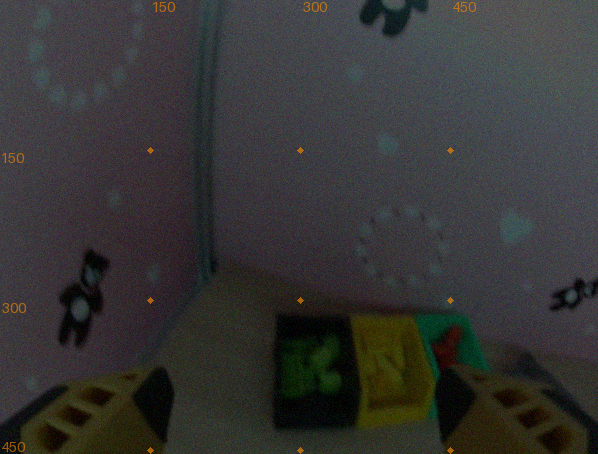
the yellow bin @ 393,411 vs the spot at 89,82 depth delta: 14.0 cm
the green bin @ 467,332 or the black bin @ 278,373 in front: The black bin
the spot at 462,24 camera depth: 31.1 cm
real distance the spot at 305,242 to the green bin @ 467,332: 35.5 cm
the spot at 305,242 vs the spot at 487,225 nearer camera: The spot at 487,225
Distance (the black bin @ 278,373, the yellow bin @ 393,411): 18.2 cm
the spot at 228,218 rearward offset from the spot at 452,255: 10.6 cm
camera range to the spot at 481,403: 6.3 cm
